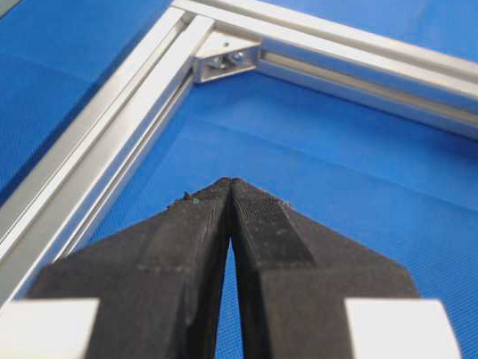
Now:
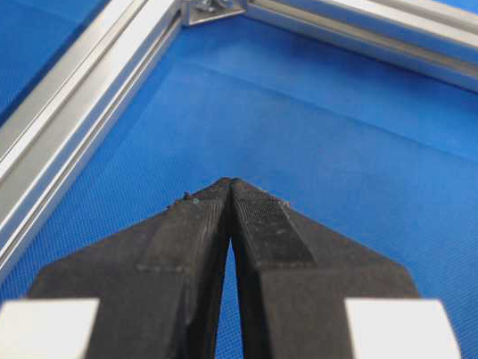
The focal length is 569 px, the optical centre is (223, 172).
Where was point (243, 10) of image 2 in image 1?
[254, 66]
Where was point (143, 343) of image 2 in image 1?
on the gripper
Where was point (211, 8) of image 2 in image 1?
[223, 65]
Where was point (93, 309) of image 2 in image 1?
on the gripper
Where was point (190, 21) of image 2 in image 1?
[202, 79]
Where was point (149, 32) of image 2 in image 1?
[163, 90]
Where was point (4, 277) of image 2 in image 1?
hidden
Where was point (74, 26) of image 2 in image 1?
[88, 85]
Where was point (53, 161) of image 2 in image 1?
[66, 219]
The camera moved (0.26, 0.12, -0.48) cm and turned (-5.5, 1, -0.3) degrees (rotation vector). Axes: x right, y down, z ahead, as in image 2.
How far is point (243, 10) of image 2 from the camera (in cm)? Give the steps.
Match in image 1: (254, 66)
Lens distortion: small
With the camera's turn undone = (254, 66) rotated by (5.5, -1, 0.3) degrees = (245, 9)
Parallax in x = 245 − 243 = 2 px, too small to triangulate
Depth ≈ 32.6 cm
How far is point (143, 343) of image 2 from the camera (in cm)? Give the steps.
Match in image 1: it moves with the camera, so can't triangulate
Depth ≈ 6.3 cm
